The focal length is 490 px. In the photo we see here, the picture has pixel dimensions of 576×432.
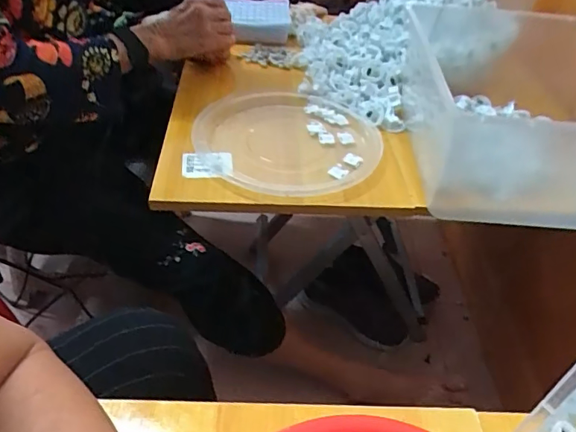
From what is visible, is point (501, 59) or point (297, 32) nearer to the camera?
point (501, 59)

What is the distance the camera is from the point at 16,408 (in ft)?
0.94

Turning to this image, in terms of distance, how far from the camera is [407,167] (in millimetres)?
621

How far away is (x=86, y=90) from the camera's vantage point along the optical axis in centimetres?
60.1

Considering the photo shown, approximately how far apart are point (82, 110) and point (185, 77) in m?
0.19

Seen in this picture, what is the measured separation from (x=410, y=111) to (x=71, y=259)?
670 mm

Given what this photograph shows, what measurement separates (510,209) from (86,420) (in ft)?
1.60

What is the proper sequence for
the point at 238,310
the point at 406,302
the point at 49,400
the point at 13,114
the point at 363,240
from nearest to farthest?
the point at 49,400, the point at 13,114, the point at 238,310, the point at 363,240, the point at 406,302

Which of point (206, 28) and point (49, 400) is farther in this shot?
point (206, 28)

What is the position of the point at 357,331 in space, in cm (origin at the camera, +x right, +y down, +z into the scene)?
(14.1, 23.5, 100.5)

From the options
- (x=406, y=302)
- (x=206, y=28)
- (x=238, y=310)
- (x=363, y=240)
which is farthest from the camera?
(x=406, y=302)

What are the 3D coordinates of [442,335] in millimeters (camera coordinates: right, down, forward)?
(315, 243, 1000)

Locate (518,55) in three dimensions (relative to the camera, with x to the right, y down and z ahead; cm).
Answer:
(33.4, -23.3, 71.4)

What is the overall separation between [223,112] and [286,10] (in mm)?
273

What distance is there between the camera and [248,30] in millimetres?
813

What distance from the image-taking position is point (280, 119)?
679mm

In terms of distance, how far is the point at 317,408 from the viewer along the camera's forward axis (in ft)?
1.24

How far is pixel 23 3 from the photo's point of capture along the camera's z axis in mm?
645

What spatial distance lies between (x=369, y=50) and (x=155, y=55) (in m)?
0.33

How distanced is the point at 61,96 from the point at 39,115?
0.03 m

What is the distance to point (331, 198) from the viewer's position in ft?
1.79

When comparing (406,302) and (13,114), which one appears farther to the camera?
(406,302)

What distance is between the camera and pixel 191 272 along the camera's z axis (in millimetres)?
717
